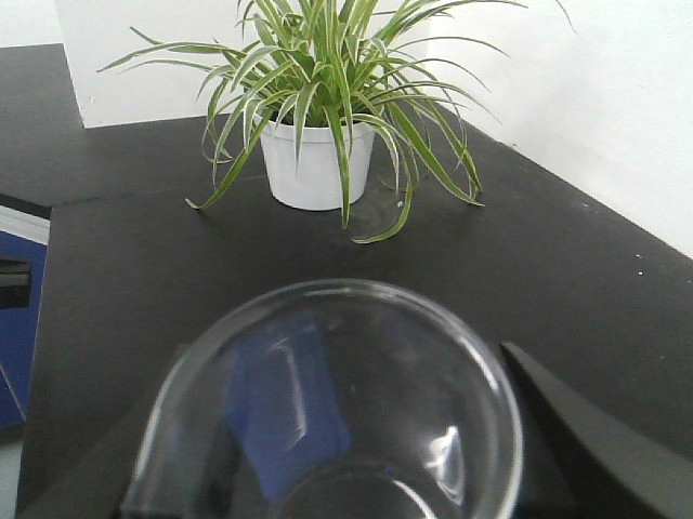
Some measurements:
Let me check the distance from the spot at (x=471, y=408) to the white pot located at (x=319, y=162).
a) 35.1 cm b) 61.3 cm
b
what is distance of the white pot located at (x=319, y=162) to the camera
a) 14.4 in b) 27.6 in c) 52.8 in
b
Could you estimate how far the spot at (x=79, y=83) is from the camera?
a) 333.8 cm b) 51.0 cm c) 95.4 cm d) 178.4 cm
c
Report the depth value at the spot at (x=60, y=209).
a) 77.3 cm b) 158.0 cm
a
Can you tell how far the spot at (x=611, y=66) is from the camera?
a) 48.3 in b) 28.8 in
b
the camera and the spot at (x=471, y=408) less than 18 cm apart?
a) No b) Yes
b
